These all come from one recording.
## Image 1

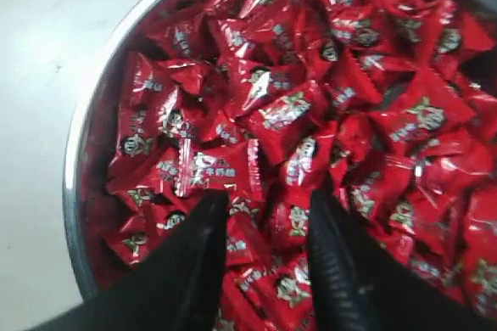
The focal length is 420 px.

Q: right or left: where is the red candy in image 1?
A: right
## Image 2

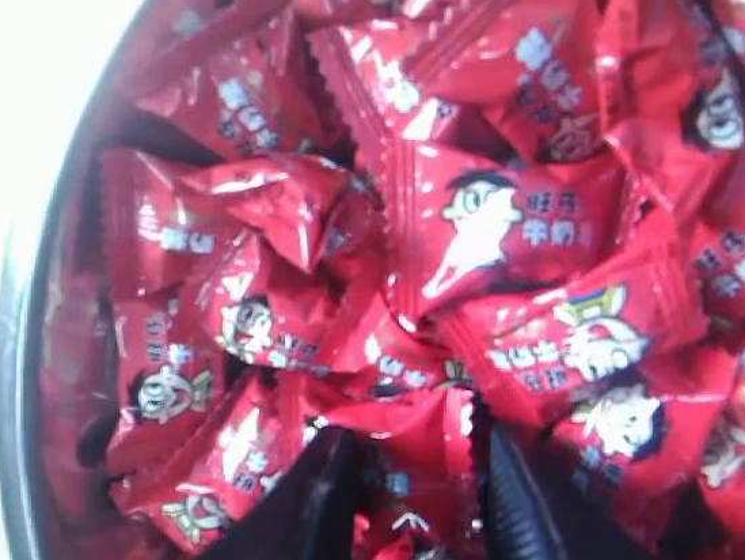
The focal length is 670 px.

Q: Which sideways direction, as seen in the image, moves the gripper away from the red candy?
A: left
